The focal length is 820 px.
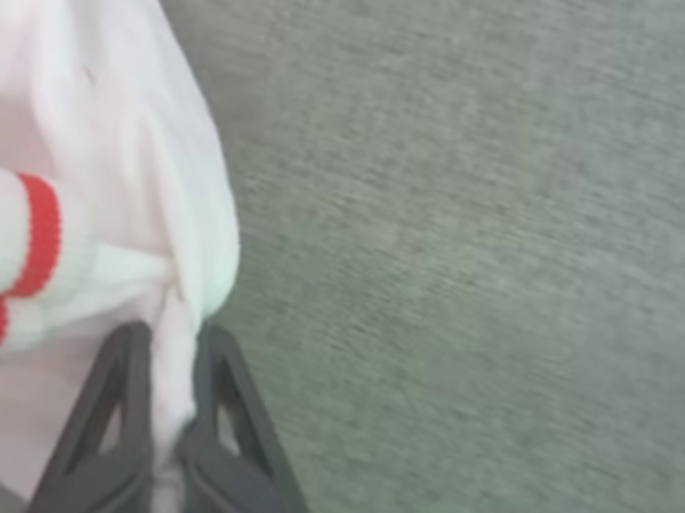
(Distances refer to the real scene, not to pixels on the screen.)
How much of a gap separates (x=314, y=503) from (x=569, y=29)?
101 mm

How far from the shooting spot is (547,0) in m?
0.171

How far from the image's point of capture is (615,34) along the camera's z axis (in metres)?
0.171

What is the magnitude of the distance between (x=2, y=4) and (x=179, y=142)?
0.111 feet

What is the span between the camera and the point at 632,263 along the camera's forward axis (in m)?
0.160

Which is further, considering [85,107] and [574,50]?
[574,50]

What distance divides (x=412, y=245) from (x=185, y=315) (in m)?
0.061

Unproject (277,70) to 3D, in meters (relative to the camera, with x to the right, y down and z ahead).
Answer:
(-0.012, -0.035, 0.157)

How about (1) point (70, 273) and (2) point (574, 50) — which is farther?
(2) point (574, 50)

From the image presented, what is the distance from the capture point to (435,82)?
162 millimetres

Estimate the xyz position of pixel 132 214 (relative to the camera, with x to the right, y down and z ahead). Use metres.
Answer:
(-0.029, -0.006, 0.111)

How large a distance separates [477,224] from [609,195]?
2.5cm

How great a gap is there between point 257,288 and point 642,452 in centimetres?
6.9

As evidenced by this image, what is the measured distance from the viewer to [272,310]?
0.147 meters

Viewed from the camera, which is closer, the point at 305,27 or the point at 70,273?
the point at 70,273

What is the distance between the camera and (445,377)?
150 mm

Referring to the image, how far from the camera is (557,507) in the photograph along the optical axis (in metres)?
0.149

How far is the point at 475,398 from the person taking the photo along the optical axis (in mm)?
150

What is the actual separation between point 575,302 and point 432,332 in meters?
0.026

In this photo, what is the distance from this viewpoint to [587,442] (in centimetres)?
15.2

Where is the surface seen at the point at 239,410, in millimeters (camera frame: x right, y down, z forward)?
(-11, 16, 89)
